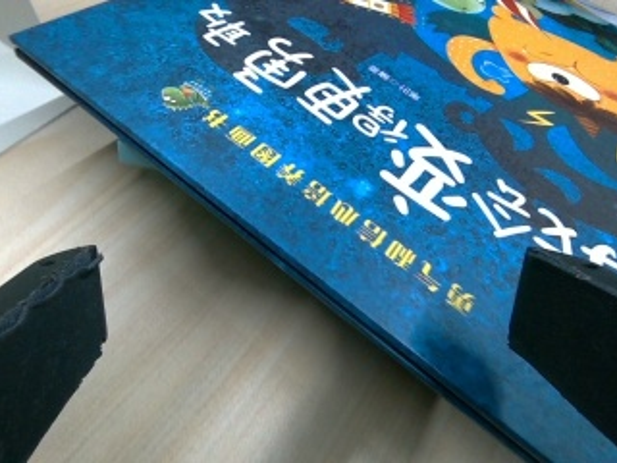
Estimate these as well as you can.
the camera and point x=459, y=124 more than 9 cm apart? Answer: Yes.
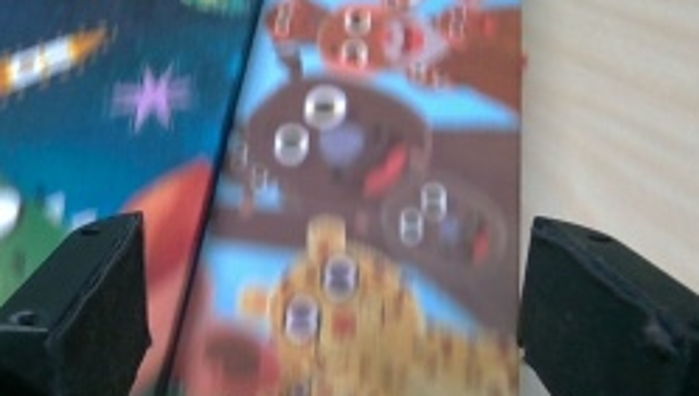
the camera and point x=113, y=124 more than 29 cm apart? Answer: No.
